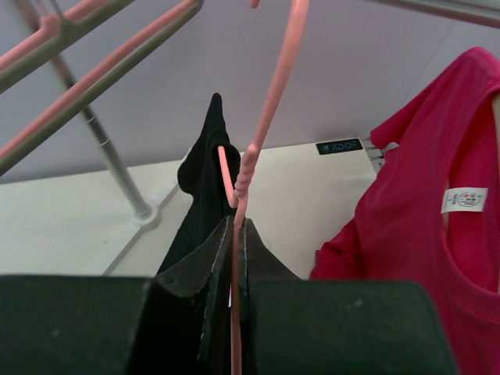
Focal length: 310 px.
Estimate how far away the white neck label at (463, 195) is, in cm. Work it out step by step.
Real size ~ 2.0 cm
Opposite edges: (463, 187), (464, 211)
Apparent size = sqrt((464 - 463)**2 + (211 - 187)**2) = 24 px
Depth = focal length * real size / apparent size = 310 * 2.0 / 24 = 25.8 cm
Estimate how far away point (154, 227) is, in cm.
61.2
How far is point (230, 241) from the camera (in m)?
0.112
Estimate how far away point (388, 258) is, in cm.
39.8
